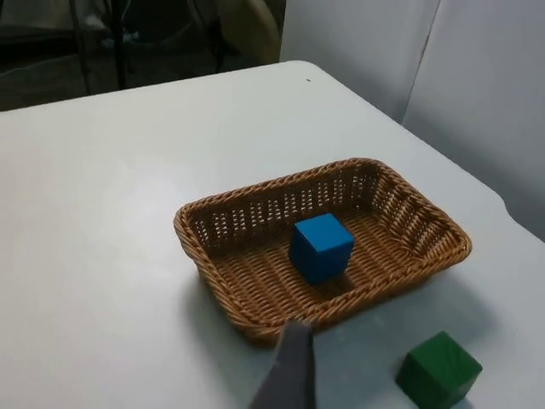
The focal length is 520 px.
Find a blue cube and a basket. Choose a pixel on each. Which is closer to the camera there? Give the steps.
Blue cube: pixel (320, 246), depth ≈ 54.7 cm
Basket: pixel (235, 232), depth ≈ 60.9 cm
Depths: 54.7 < 60.9
Answer: blue cube
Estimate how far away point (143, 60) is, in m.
2.620
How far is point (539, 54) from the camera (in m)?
0.708
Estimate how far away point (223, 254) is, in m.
0.597
